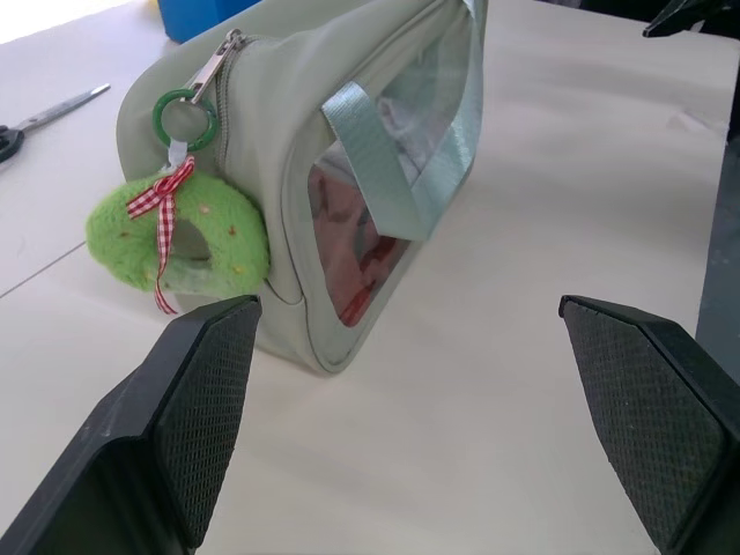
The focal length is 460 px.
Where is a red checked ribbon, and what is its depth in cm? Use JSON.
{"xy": [160, 195], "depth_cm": 16.4}
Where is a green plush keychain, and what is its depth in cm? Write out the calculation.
Pixel: (176, 230)
Opposite edges: (146, 178), (268, 266)
Size in the image = sqrt((268 - 146)^2 + (266 - 178)^2) = 150 px
Actual size ≈ 5.5 cm
Distance = focal length * actual size / size in the image = 460 * 5.5 / 150 = 16.9 cm
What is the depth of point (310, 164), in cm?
17.9
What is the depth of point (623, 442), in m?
0.078
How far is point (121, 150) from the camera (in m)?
0.171
